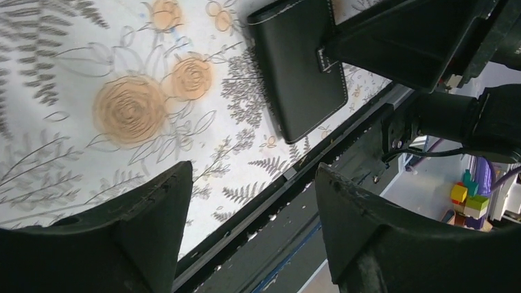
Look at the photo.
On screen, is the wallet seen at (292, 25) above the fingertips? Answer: yes
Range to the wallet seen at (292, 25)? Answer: 20.3 centimeters
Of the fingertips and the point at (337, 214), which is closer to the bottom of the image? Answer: the point at (337, 214)
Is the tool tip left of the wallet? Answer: yes
